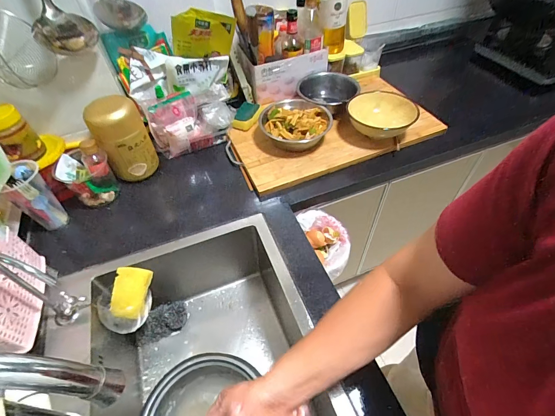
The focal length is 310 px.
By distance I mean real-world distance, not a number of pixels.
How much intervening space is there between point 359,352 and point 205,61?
69.6 cm

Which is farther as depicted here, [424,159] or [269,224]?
[424,159]

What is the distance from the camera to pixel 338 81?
0.928m

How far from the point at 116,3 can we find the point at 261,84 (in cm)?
38.7

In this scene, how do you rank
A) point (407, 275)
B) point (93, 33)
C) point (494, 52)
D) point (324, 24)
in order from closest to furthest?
1. point (407, 275)
2. point (93, 33)
3. point (324, 24)
4. point (494, 52)

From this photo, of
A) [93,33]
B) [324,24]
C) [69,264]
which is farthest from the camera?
[324,24]

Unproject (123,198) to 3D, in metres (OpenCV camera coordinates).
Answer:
(-0.390, -0.024, 0.776)

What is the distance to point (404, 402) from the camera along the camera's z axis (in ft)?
1.976

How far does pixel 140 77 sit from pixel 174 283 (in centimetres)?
50.5

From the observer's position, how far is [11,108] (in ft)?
1.917

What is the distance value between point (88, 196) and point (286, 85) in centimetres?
60.2

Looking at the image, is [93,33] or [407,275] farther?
[93,33]

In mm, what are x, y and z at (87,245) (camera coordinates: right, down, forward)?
(-465, 92, 753)

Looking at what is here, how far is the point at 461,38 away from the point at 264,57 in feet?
2.727

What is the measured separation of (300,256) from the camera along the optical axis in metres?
0.626

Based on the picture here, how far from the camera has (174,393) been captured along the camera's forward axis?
607 mm

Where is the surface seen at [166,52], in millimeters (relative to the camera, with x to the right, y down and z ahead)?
(-275, -386, 760)

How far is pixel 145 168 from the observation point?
2.450 ft

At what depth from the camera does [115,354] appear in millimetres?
660

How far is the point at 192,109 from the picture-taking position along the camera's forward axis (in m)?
0.772

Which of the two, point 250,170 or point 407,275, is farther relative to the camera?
point 250,170

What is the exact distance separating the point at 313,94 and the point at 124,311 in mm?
739

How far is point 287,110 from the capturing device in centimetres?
81.0
